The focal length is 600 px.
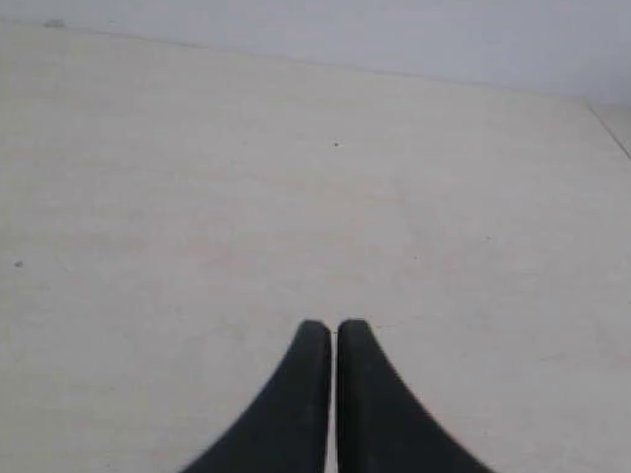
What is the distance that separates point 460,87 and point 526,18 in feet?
0.33

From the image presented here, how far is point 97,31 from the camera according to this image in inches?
25.75

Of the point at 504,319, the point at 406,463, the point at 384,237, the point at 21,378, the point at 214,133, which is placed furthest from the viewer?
the point at 214,133

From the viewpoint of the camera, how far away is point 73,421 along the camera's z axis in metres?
0.29

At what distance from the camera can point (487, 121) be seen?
2.030 ft

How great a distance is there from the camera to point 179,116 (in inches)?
21.01

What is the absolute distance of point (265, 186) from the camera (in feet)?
1.52

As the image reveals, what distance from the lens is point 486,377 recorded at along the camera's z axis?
1.115 feet

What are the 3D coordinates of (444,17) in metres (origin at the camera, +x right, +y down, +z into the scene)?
(0.139, -0.236, 0.635)

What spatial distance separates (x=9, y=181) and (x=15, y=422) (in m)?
0.20

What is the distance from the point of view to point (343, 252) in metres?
0.41

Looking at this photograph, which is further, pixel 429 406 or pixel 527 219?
pixel 527 219

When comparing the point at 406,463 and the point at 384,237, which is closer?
the point at 406,463

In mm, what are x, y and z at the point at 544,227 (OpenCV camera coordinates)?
(181, -7, 470)

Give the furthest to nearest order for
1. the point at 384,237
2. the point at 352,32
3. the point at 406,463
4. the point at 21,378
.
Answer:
the point at 352,32
the point at 384,237
the point at 21,378
the point at 406,463

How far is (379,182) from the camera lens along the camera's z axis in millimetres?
492

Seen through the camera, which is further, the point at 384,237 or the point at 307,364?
the point at 384,237

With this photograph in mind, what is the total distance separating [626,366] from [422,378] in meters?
0.13

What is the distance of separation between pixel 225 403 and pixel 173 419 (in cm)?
2.5

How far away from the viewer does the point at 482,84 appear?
687 mm

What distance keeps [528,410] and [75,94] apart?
1.463 ft

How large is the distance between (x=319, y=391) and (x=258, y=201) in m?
0.36

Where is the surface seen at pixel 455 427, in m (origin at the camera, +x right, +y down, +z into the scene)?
(0.071, 0.097, 0.311)
